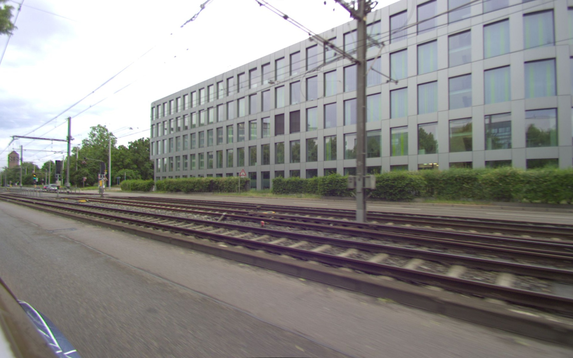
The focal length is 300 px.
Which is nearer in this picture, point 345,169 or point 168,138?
point 345,169

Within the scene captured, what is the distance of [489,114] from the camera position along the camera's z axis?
23075 mm

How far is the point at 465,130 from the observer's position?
2415 cm

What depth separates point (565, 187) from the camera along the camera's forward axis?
565 inches

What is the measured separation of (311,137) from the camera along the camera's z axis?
34.4 m

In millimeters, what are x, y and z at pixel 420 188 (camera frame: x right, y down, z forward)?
(9016, 674, 19331)

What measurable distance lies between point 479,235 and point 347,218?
5.50 m

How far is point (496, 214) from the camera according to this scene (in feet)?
42.9

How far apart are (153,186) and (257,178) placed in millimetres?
19201

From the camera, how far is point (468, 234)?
298 inches

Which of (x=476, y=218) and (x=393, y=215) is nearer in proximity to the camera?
(x=476, y=218)

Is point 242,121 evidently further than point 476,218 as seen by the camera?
Yes

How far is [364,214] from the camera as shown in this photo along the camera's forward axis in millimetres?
13523

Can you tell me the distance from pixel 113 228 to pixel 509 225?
42.8 ft

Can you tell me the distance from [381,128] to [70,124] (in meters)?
41.7

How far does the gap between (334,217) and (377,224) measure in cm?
319

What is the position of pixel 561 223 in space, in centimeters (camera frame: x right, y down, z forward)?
(998, 157, 1063)

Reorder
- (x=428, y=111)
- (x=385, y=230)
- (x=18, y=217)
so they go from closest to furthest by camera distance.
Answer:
(x=385, y=230) < (x=18, y=217) < (x=428, y=111)

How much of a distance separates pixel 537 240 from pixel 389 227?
3425 mm

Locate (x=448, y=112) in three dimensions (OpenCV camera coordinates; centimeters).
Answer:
(1395, -534, 2499)

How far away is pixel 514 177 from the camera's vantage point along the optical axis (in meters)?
15.9

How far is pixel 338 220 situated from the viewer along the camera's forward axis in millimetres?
12259

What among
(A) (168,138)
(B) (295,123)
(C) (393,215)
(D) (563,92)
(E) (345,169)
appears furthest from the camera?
(A) (168,138)
